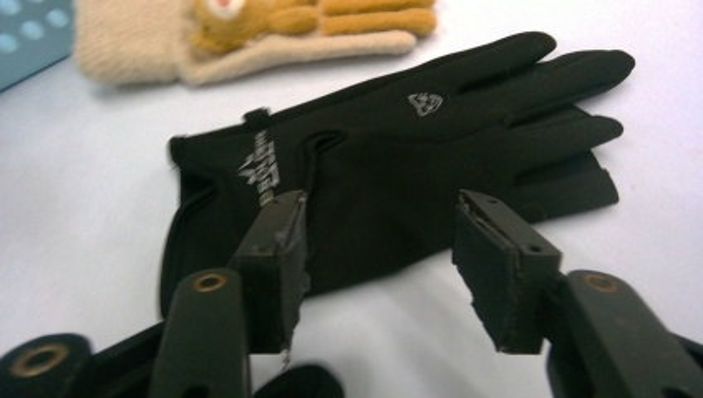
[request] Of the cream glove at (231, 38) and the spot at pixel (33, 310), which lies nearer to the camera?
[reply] the spot at pixel (33, 310)
